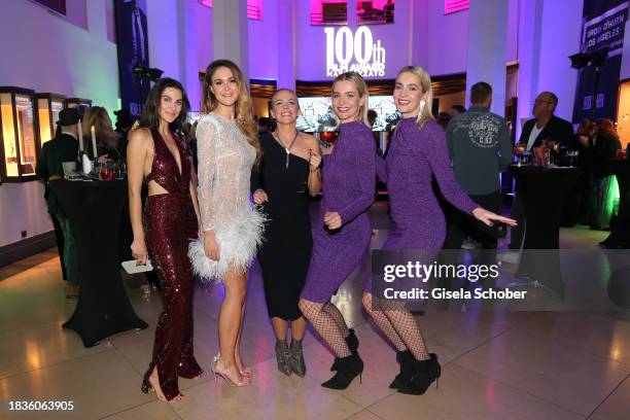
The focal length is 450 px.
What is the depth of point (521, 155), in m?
4.199
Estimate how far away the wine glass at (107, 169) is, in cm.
320.6
